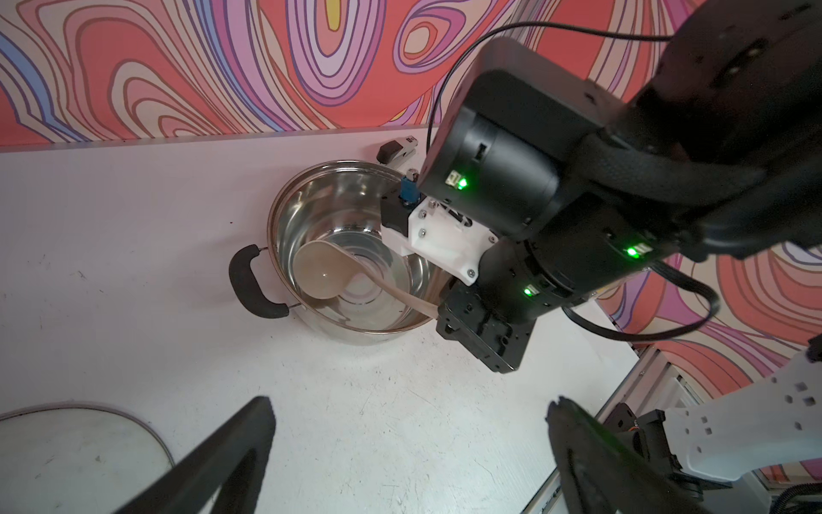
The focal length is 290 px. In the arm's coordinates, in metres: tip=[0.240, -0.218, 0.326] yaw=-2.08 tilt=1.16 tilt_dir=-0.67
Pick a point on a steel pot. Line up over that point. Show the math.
Steel pot: pixel (326, 206)
Where the gripper would land: (318, 468)
Gap right in the image ≈ -0.053 m (as if seen from straight overhead; perspective puts the point's pixel right of the landing spot)
Gap up in the image ≈ 0.307 m
Image right, in the arm's axes = (cos(yaw), sin(yaw)) = (cos(-2.08), sin(-2.08)) = (-0.487, -0.873)
Image up, in the arm's axes = (-sin(yaw), cos(yaw)) = (0.873, -0.487)
Move = gap right × image right + gap up × image up = -0.053 × (-0.487, -0.873) + 0.307 × (0.873, -0.487) = (0.294, -0.103) m
Goal = tip + move = (0.240, -0.218) + (0.294, -0.103) = (0.534, -0.321) m
Distance to move = √(0.294² + (-0.103)²) = 0.312 m
Lined up before the move (within 0.02 m)? 0.312 ≥ 0.02, so no
